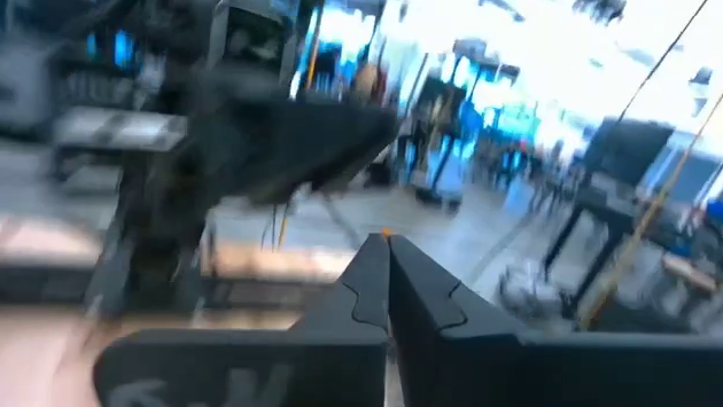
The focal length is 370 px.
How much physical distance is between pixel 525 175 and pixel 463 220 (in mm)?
1121

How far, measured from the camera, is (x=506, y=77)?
4509 millimetres

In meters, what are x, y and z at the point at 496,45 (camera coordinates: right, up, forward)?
(1.605, 1.883, 4.434)

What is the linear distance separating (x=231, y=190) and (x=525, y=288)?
9.806ft

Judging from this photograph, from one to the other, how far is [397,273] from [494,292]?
3.086 metres

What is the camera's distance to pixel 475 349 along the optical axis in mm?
47

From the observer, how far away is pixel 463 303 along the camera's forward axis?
2.61 inches

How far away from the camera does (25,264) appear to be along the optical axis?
41.0 cm

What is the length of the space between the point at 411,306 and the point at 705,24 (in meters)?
5.249

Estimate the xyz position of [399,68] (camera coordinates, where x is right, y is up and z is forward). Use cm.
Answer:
(47.5, 167.2, 461.0)

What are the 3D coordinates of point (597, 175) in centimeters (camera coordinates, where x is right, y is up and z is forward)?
(157.6, 18.3, 248.5)

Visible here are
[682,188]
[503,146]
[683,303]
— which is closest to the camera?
[683,303]

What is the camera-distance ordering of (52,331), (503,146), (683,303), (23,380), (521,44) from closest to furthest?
1. (23,380)
2. (52,331)
3. (683,303)
4. (521,44)
5. (503,146)

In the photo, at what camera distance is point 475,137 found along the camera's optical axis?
4.782 meters

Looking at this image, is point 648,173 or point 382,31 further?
point 382,31

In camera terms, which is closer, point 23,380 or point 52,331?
point 23,380

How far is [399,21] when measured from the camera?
4.476 m

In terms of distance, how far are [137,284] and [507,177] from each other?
4.912 metres

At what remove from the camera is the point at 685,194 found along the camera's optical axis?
329.4 centimetres

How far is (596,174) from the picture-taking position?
2492 mm

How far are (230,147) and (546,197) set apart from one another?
5.202 m

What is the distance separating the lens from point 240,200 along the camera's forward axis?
6.53 inches

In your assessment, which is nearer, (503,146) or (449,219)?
(449,219)
